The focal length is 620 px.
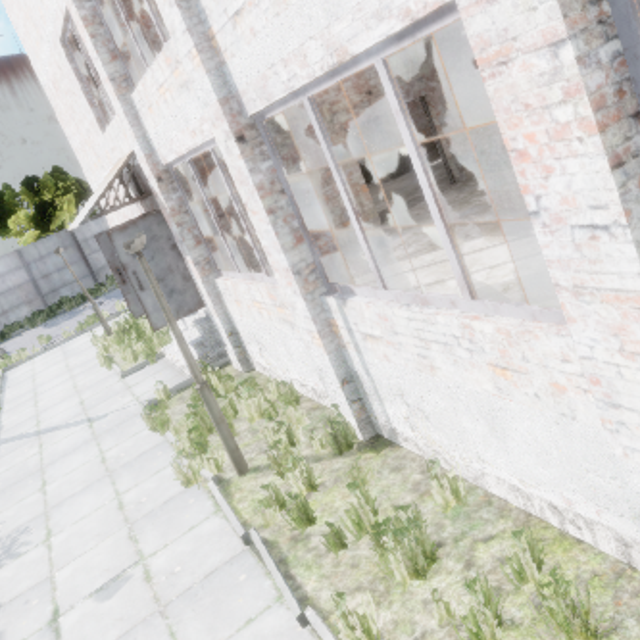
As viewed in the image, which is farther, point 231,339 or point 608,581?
point 231,339

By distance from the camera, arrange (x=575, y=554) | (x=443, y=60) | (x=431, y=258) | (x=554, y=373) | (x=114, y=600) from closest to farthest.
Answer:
(x=554, y=373), (x=575, y=554), (x=114, y=600), (x=431, y=258), (x=443, y=60)

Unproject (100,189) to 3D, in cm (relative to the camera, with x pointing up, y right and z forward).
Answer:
(270, -445, 1216)

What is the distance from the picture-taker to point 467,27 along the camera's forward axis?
123 inches

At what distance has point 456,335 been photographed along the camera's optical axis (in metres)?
5.14

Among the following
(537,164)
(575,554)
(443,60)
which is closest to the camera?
(537,164)

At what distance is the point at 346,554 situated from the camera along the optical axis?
6.05 metres

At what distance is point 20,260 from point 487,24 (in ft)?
113

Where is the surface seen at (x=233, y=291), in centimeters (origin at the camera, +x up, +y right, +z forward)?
(55, -148, 1044)

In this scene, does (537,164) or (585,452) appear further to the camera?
(585,452)

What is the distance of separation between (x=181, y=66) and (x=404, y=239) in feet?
17.4

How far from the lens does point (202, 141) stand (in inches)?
320

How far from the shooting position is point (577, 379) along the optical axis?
163 inches

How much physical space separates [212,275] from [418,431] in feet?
19.0

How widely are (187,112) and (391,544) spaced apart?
5.94 m

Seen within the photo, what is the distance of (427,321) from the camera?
214 inches

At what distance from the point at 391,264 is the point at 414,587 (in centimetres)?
563

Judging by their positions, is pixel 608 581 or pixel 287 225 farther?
pixel 287 225

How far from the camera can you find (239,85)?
20.7 feet

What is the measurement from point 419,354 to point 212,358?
25.5 ft

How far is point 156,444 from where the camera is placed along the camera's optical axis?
405 inches

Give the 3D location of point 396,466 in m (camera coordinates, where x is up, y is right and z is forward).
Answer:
(-1.55, 0.84, 7.02)

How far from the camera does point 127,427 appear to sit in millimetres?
11588
